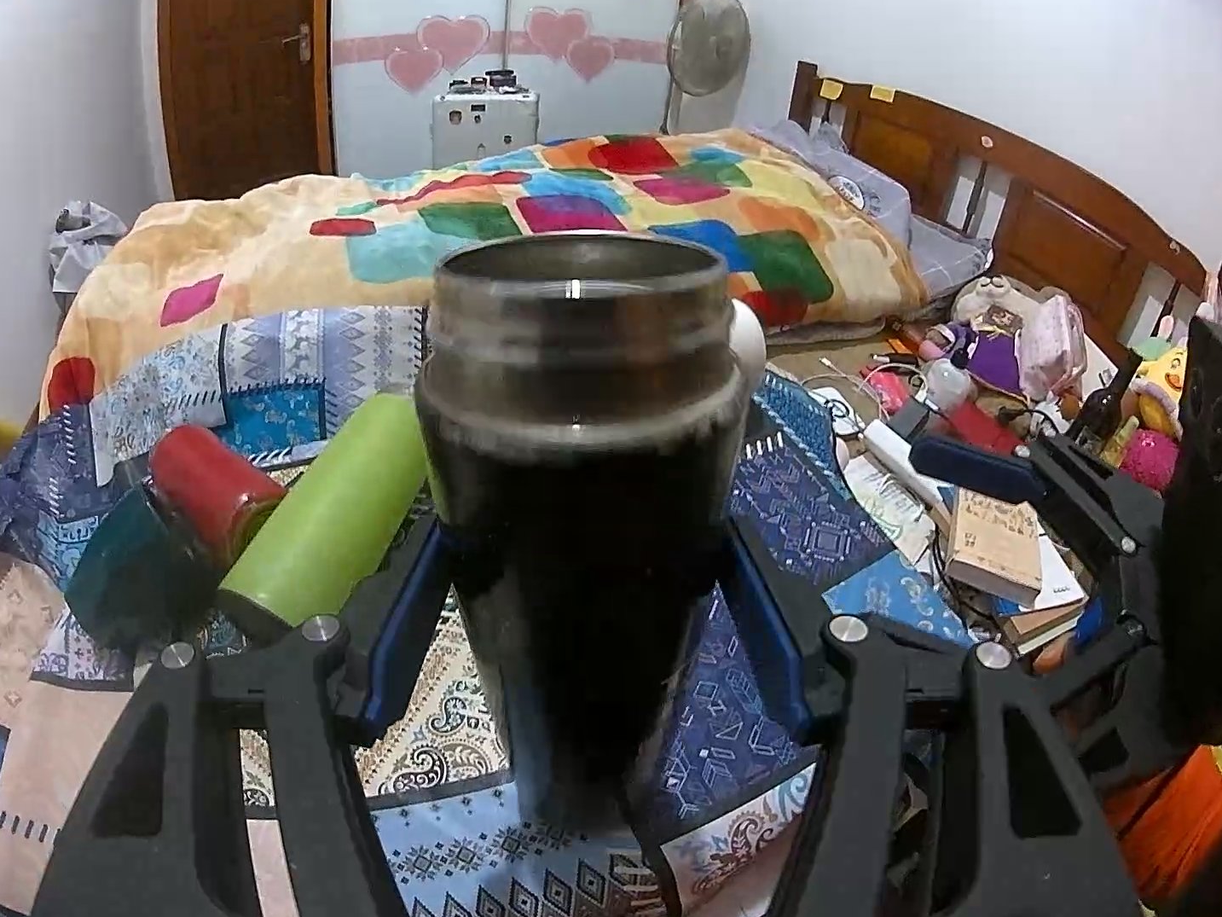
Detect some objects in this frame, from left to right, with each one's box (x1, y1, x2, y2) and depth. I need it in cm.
- colorful blanket: [41, 131, 927, 415]; 85.2 cm
- red cylindrical cup: [149, 425, 286, 566]; 23.1 cm
- green cylindrical bottle: [217, 393, 426, 641]; 22.7 cm
- gray pillow: [752, 119, 912, 247]; 108.5 cm
- gray pillow: [910, 218, 993, 300]; 100.2 cm
- book: [945, 489, 1043, 607]; 38.2 cm

